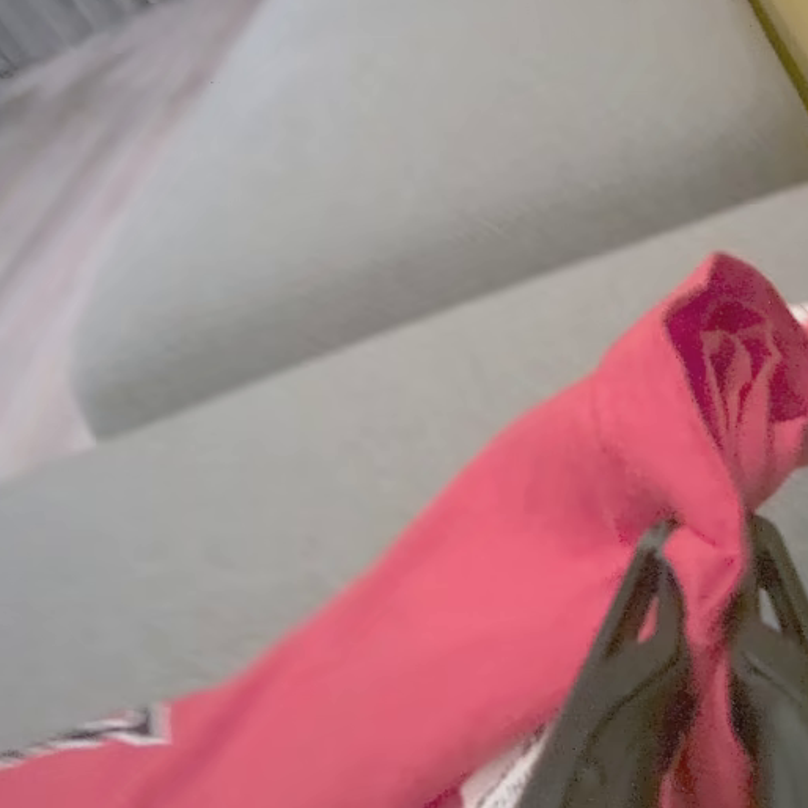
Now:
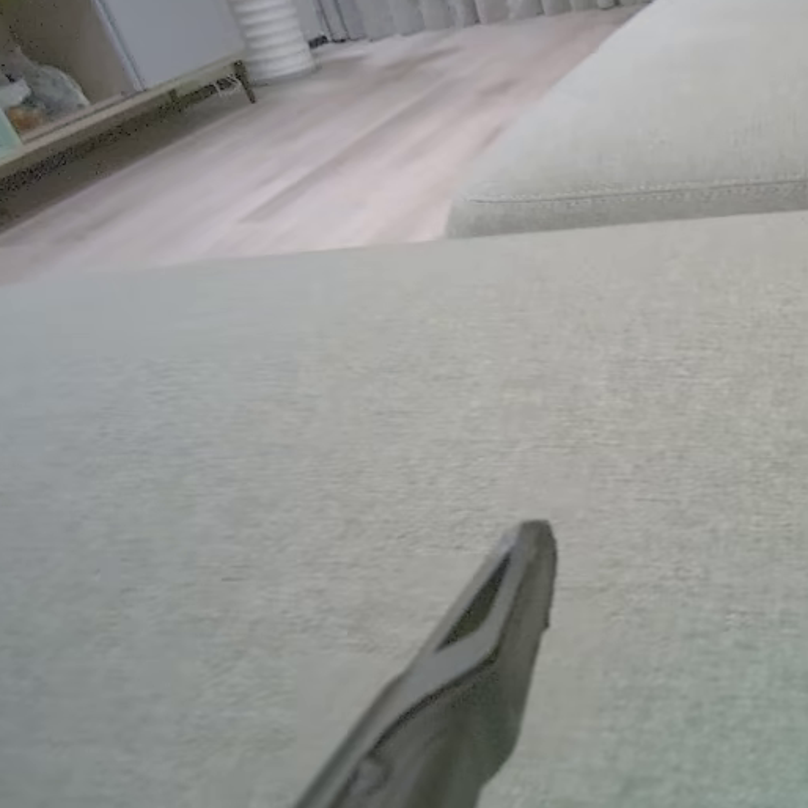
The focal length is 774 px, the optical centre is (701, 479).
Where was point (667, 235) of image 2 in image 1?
[204, 455]
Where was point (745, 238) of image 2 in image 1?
[275, 445]
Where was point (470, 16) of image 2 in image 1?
[138, 1]
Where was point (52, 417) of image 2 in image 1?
out of view
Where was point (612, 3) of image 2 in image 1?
out of view
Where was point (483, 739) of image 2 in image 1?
on the gripper
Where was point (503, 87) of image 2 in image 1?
[192, 85]
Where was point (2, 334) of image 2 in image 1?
out of view
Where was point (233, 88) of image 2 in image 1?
out of view
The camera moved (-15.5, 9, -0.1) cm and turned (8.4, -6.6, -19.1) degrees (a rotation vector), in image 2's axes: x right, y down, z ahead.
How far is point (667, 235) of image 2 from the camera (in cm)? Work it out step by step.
In image 1: (204, 455)
Lens distortion: small
Corrected for the turn = (204, 455) rotated by (-8.4, 6.6, 19.1) degrees = (338, 428)
Parallax in x = 338 − 667 = -329 px
Pixels from centre = 338 − 701 = -363 px
Depth = (focal length × move right − pixels from centre × move ahead) ÷ parallax = (774 × (-15.5) − (-363) × (-0.1)) ÷ (-329) = (-11997 − 36.3) ÷ (-329) = -12033.3 ÷ (-329) = 36.6 cm
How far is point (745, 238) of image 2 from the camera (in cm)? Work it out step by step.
In image 1: (275, 445)
Lens distortion: small
Corrected for the turn = (275, 445) rotated by (-8.4, 6.6, 19.1) degrees = (400, 440)
Parallax in x = 400 − 745 = -345 px
Pixels from centre = 400 − 701 = -301 px
Depth = (focal length × move right − pixels from centre × move ahead) ÷ parallax = (774 × (-15.5) − (-301) × (-0.1)) ÷ (-345) = (-11997 − 30.1) ÷ (-345) = -12027.1 ÷ (-345) = 34.9 cm
